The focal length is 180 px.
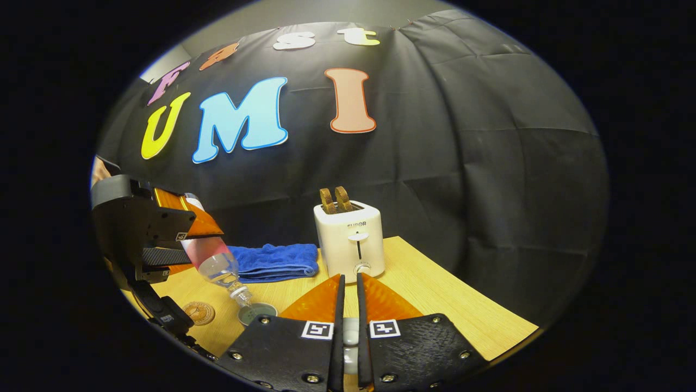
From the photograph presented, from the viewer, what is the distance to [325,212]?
0.397m

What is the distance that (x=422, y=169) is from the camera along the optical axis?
0.538 meters

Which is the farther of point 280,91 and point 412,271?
point 280,91

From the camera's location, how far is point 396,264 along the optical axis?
38.4 cm

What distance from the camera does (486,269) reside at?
1.192 ft

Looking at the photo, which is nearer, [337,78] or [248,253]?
[248,253]

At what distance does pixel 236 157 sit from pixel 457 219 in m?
0.735

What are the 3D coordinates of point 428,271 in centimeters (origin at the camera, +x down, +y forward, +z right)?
(17.4, 32.1, 17.5)

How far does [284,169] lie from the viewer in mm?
486

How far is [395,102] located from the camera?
0.545m

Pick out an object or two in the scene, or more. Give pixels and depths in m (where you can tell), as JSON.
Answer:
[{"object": "light wooden table", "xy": [435, 299], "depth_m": 0.226}, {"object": "pink band", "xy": [216, 247]}, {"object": "folded blue towel", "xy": [275, 259], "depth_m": 0.396}, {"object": "teapot", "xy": [256, 312]}, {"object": "round cork coaster", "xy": [199, 313]}]

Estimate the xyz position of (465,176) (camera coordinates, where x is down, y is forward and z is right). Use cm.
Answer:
(-8.7, 44.6, 36.3)

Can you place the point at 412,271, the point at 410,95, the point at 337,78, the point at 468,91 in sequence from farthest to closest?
the point at 410,95 > the point at 337,78 > the point at 468,91 > the point at 412,271

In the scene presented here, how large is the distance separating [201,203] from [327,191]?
1.463 ft

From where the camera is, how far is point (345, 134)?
521 millimetres

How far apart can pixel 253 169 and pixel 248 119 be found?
0.627 feet

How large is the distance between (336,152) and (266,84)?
0.396 m

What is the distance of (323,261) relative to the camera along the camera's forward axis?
41.9cm
